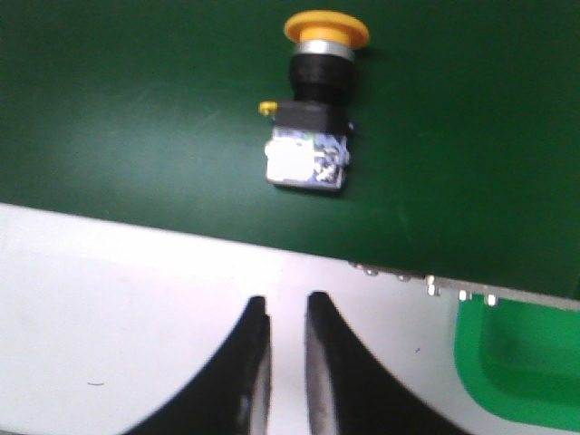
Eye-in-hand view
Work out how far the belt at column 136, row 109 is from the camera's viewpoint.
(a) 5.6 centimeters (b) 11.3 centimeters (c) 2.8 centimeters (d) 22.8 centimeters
(d) 22.8 centimeters
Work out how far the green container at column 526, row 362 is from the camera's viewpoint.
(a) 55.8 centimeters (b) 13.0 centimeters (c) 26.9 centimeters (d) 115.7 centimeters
(c) 26.9 centimeters
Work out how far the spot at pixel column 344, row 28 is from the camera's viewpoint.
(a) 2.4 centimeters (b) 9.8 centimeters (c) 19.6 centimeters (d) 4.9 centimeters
(c) 19.6 centimeters
